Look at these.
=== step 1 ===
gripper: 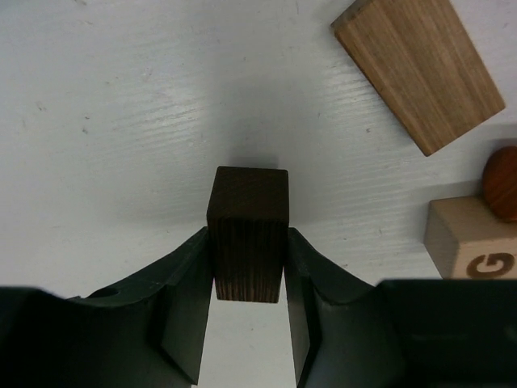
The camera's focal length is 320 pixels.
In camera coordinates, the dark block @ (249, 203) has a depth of 12.0 cm.
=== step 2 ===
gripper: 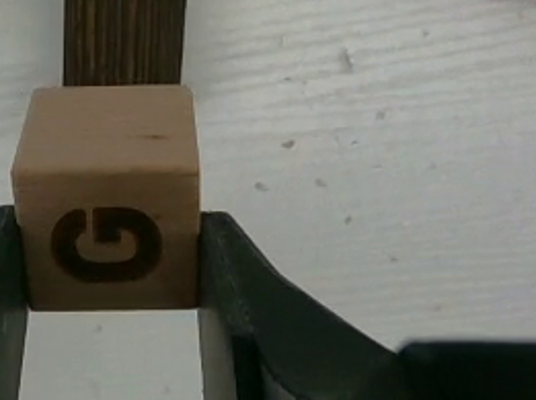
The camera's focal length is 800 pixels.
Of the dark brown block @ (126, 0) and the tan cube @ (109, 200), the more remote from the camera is the dark brown block.
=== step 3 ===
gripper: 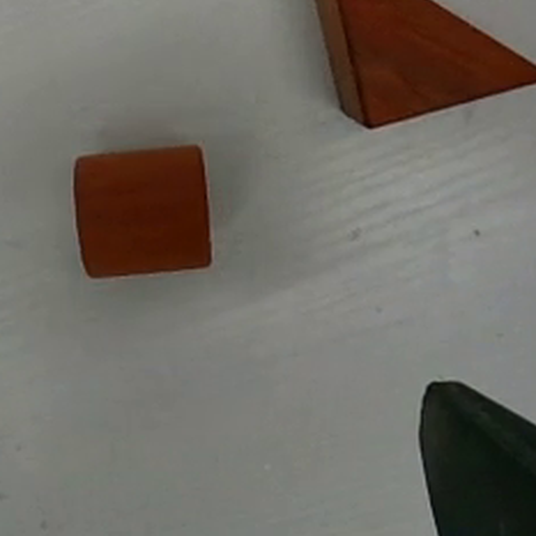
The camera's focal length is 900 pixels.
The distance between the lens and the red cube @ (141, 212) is 20.2 cm.
